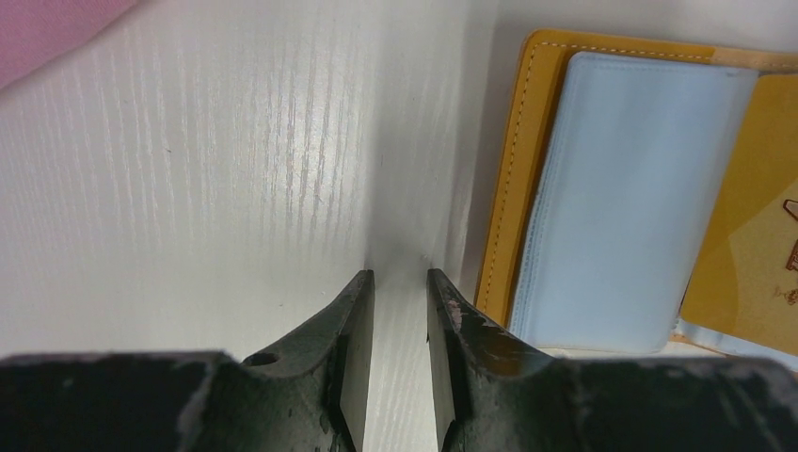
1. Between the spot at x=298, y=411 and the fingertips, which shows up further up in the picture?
In the picture, the fingertips appear further up.
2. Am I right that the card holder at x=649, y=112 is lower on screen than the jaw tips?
No.
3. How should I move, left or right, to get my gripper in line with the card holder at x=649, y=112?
Right for the card holder at x=649, y=112.
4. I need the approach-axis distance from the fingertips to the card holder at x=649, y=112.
About 22 mm along the axis.
